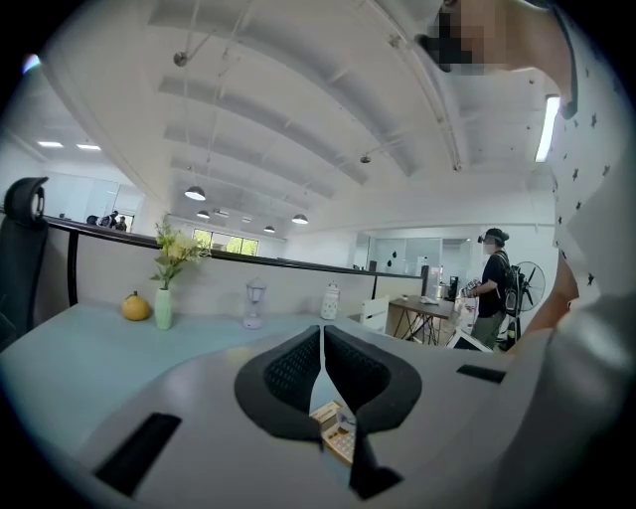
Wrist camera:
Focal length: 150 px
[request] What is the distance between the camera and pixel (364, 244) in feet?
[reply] It's about 16.7 ft away.
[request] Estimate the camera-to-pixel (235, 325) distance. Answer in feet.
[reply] 1.6 ft, roughly.
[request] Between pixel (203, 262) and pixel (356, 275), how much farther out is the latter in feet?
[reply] Estimated 1.9 ft.
